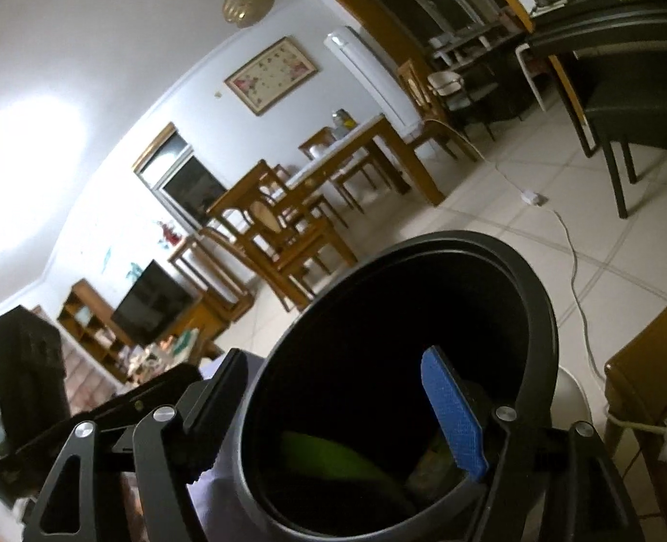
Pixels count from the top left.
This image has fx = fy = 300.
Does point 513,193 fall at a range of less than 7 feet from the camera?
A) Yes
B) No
A)
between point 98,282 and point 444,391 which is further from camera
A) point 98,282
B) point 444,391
A)
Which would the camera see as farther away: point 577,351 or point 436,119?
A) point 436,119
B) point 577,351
A)
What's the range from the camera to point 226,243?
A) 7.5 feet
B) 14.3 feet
A)
